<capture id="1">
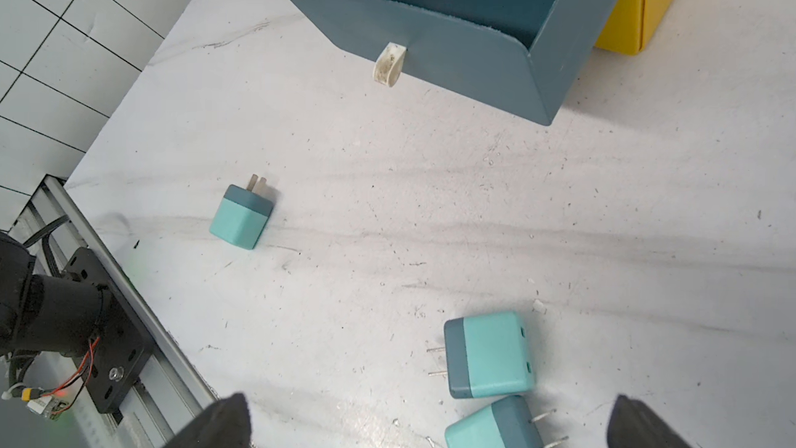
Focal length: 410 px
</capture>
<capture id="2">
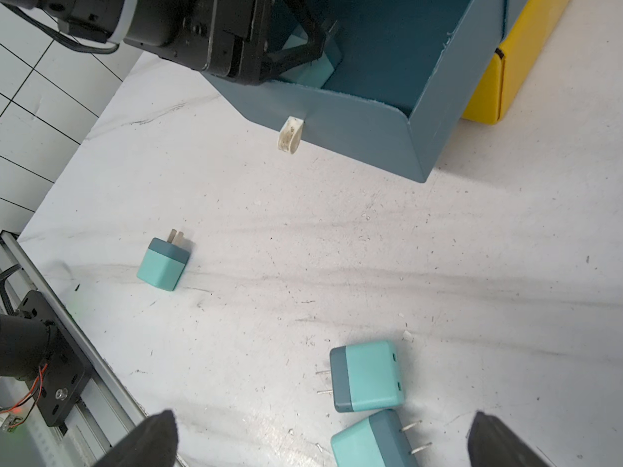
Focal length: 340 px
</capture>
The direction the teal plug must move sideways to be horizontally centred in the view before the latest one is right.
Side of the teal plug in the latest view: left.
